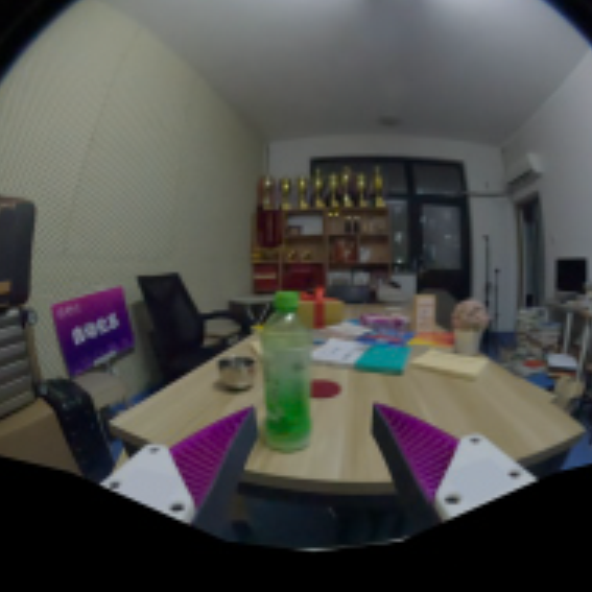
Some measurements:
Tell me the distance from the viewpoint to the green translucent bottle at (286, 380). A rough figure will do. 0.3 m
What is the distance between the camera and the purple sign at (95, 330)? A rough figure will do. 1.3 m
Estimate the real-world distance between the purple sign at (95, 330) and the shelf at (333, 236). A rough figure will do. 3.0 m
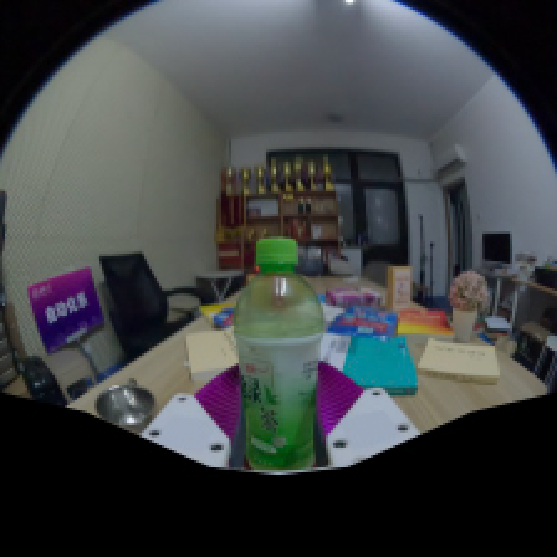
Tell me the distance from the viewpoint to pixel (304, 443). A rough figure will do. 0.1 m
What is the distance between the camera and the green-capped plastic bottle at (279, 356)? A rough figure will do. 0.1 m
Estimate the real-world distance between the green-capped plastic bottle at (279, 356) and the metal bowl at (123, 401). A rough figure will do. 0.2 m
